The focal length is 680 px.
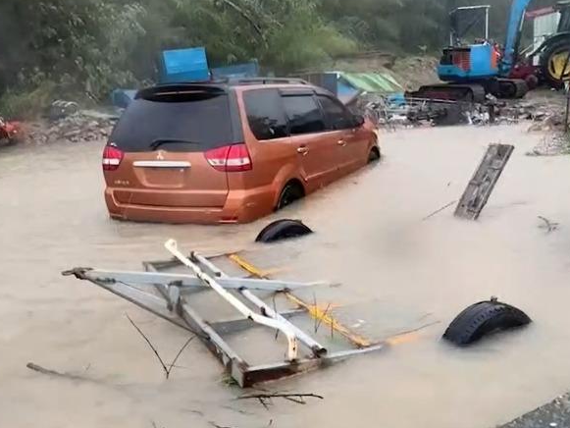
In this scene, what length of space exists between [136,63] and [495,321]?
20310 millimetres

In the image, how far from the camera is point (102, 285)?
173 inches

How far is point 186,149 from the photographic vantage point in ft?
22.2

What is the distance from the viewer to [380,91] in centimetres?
2209

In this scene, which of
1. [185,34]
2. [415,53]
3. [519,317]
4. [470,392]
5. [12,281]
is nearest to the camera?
[470,392]

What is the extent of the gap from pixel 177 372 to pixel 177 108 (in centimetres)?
350

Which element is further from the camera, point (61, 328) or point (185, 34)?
point (185, 34)

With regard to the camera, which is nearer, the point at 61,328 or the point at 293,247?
the point at 61,328

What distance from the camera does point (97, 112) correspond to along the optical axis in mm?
19385

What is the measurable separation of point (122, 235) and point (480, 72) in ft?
55.7

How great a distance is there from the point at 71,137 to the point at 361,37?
2013 centimetres

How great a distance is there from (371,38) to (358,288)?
3135cm

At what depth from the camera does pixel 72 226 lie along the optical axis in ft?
26.2

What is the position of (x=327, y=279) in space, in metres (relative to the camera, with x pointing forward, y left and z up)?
(5.72, -0.36, -0.55)

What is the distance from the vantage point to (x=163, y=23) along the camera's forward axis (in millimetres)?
23314

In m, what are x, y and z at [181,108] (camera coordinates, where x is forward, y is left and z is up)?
(6.89, 1.01, 1.03)

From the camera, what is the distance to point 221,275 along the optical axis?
4.94 meters

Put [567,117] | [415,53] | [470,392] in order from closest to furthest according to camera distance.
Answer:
[470,392] → [567,117] → [415,53]

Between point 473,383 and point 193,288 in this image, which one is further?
point 193,288

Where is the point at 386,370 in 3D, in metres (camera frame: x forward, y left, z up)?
(3.93, -0.59, -0.91)

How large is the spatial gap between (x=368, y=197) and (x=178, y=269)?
339cm

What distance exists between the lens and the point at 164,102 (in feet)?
22.9

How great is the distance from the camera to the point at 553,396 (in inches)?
140
